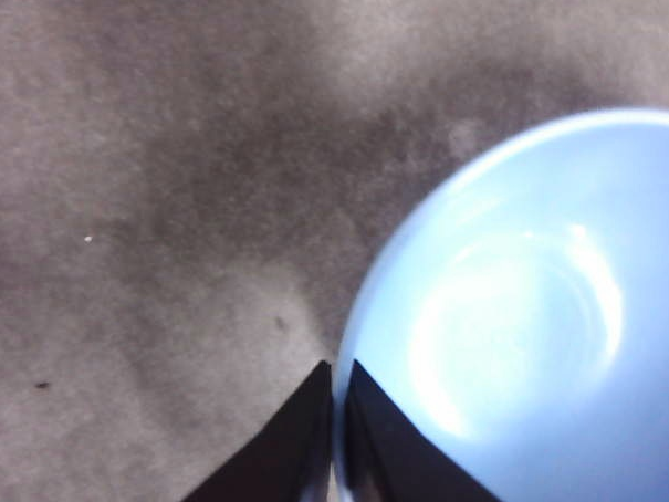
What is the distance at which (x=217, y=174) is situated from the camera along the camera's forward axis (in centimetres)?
15.8

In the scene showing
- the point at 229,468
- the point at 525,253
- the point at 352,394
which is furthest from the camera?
the point at 525,253

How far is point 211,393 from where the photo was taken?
0.532 feet

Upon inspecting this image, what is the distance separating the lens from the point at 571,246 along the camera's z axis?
0.494 feet

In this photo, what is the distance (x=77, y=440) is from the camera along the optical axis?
0.159 metres

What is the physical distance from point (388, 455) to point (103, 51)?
0.459 feet

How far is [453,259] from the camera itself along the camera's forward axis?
0.148m

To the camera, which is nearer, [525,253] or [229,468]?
[229,468]

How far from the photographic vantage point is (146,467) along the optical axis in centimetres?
16.2

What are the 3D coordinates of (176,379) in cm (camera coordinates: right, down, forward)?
(-5.0, 4.1, 16.1)

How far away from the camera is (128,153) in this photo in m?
0.154

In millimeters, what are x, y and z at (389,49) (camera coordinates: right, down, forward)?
(18, -64, 161)

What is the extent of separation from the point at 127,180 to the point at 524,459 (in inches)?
5.86

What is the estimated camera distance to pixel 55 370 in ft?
0.513

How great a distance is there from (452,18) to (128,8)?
10.0cm

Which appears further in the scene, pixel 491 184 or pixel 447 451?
pixel 447 451

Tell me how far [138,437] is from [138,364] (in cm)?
2.4

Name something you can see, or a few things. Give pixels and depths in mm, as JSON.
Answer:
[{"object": "bowl", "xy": [531, 321], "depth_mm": 157}]
